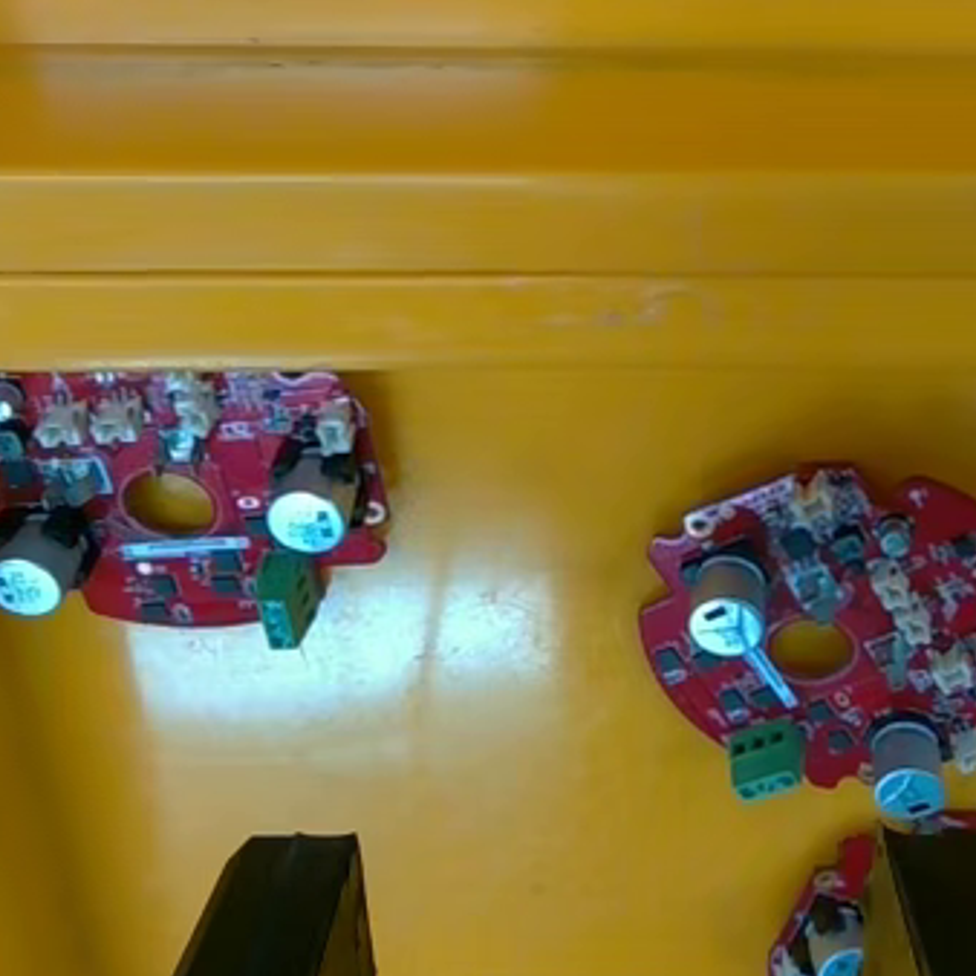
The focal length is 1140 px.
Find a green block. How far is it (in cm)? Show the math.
Location: (778, 755)
Edges: (732, 768), (805, 752)
Size in pixels = sqrt((805 - 732)^2 + (768 - 752)^2) = 75 px
True size ≈ 1.8 cm
Distance = focal length * true size / size in pixels = 1140 * 1.8 / 75 = 27.4 cm
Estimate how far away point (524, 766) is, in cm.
28.1
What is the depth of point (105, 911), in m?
0.301
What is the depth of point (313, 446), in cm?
23.0
